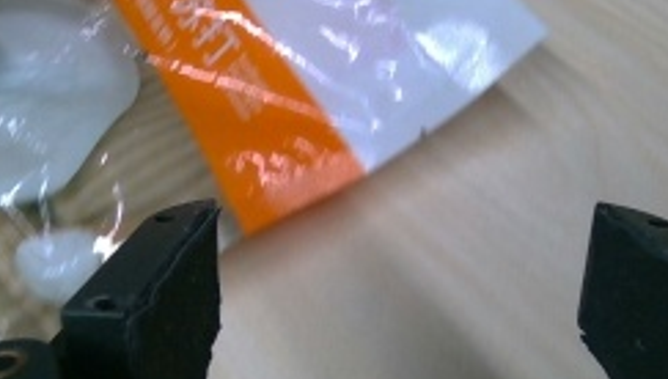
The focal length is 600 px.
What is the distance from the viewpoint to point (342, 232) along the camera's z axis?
16.7 centimetres

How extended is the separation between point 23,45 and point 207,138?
79 mm

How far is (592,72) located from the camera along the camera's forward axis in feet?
0.57

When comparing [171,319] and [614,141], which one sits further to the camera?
[614,141]

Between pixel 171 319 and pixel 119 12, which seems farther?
pixel 119 12

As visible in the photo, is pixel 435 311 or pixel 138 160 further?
pixel 138 160

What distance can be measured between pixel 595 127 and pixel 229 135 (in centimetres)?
10.3

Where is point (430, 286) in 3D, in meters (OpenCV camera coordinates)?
(0.025, 0.025, 0.154)

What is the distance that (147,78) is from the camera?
0.19m

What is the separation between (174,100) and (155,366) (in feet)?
0.41

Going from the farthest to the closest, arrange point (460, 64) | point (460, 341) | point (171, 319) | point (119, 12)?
point (119, 12)
point (460, 64)
point (460, 341)
point (171, 319)

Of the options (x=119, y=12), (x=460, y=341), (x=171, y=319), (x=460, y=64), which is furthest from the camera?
(x=119, y=12)

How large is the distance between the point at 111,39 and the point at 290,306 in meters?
0.11

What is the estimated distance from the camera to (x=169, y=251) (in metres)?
0.08

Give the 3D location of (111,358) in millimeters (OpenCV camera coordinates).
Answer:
(-24, 19, 65)

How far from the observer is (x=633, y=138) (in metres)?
0.16

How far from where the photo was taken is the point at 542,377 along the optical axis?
13.8 centimetres

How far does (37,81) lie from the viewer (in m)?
0.19

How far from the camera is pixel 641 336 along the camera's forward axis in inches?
3.22

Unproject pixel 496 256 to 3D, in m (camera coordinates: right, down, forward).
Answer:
(0.042, 0.017, 0.154)

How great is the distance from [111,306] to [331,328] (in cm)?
9.3

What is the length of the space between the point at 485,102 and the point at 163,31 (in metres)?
0.10

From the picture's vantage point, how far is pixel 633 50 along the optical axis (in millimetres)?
173
